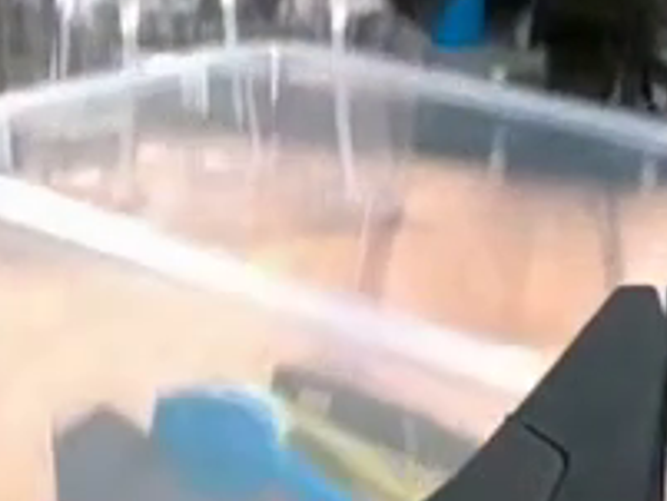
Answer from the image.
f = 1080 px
What is the distance between the camera and the surface at [373, 376]? Roughly is fine.
=> 240 mm
What is the distance between the camera and the brush bin near [370, 267]? Roughly is fine.
=> 483 mm
What is the distance between the camera and the surface at [379, 277]? Roughly is fine.
=> 482 mm
What is the distance between the camera and the surface at [167, 141]? Roughly is fine.
=> 409 mm
What is the distance between the camera and the surface at [230, 144]? Roughly is fine.
=> 437 mm
What is the distance between the camera and the surface at [283, 68]? Roughly is fine.
=> 440 mm
